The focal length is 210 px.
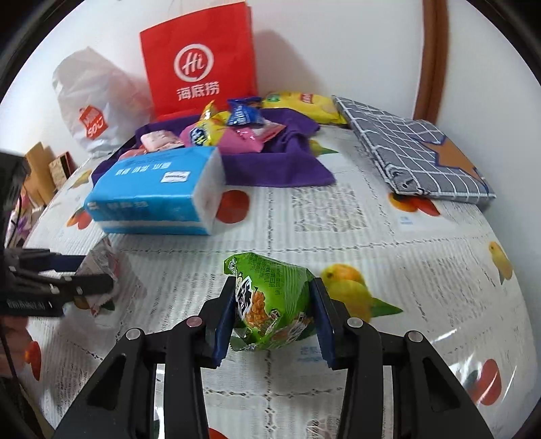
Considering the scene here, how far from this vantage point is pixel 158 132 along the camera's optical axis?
306 millimetres

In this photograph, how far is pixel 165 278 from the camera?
16.6 cm

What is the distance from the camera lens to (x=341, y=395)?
0.099 m

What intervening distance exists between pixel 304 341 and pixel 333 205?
14.7 cm

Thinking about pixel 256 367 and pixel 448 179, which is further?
pixel 448 179

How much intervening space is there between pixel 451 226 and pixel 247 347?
0.270m

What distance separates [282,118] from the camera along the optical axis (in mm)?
355

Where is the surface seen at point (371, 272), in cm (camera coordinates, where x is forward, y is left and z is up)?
(16.5, -8.4, -3.7)

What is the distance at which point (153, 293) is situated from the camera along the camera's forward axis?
0.154 meters

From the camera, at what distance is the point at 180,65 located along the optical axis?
285 mm

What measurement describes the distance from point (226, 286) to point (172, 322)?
0.259 feet

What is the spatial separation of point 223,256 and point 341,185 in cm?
16.3

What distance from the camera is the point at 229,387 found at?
0.105m

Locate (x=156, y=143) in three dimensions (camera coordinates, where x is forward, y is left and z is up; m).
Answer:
(0.295, 0.205, 0.150)

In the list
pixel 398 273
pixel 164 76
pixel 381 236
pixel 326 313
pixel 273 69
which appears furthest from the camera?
pixel 273 69

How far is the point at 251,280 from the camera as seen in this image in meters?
0.092

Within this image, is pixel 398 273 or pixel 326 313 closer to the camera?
pixel 326 313

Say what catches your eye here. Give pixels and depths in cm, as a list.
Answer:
- green snack bag (271, 301): 8.3 cm
